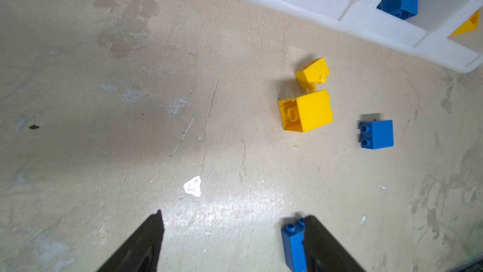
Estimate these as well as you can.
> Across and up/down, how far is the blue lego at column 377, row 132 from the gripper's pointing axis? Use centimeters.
Right by 18.0 cm / down by 4.2 cm.
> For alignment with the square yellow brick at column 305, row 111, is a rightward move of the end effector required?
Yes.
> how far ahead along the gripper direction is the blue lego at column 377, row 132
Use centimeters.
Around 14.6 cm.
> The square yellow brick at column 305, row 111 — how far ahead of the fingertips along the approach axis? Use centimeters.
Around 10.8 cm.
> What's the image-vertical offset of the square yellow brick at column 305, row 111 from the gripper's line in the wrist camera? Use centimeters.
Up by 0.5 cm.
